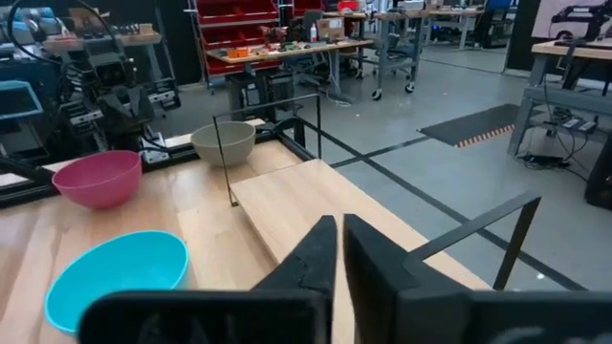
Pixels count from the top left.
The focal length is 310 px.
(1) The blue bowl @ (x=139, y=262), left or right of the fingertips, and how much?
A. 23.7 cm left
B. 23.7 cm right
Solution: A
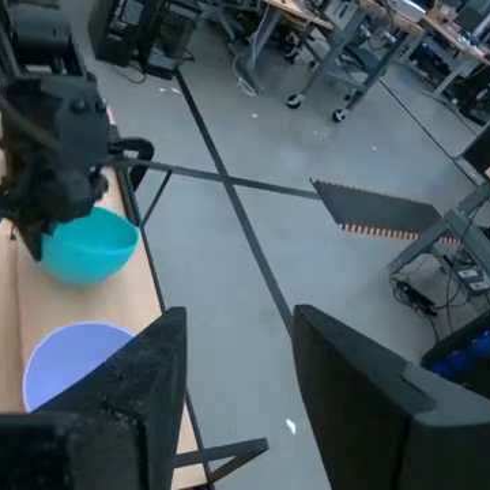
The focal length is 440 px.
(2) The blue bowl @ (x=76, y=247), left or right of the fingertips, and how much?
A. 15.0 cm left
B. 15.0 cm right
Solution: A
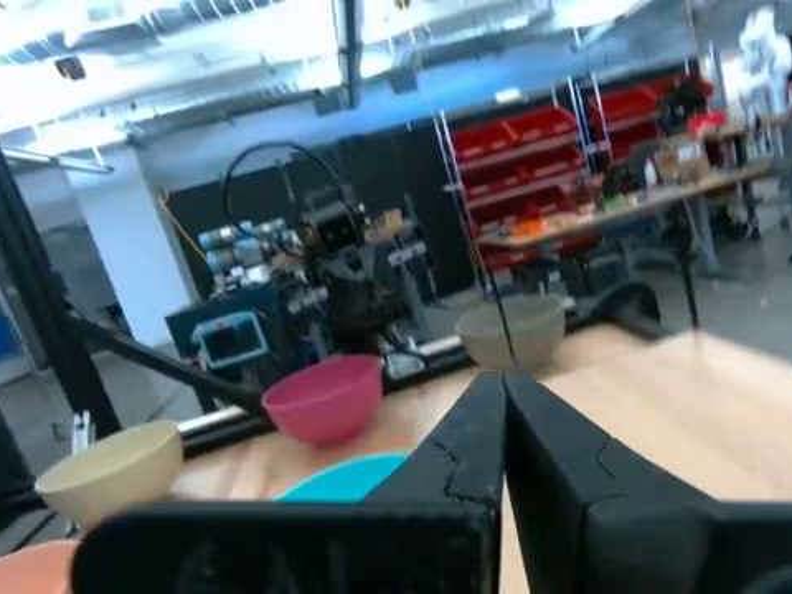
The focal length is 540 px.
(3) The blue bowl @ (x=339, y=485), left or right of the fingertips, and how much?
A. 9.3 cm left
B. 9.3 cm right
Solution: A
